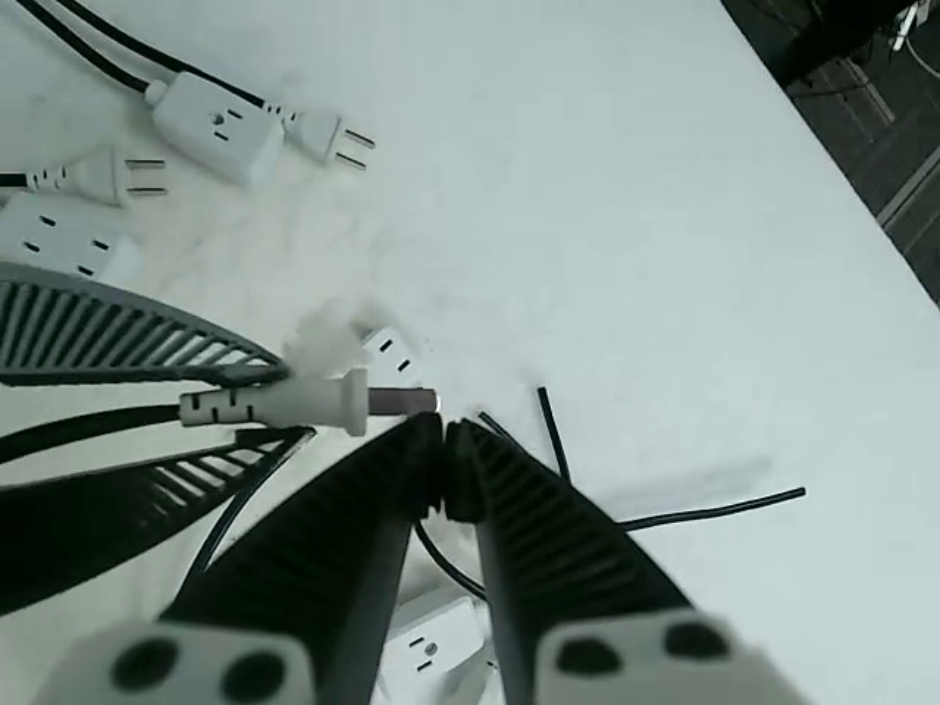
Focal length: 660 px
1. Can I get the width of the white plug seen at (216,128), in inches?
About 1.3 in
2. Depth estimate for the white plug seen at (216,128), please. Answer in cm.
About 28.8 cm
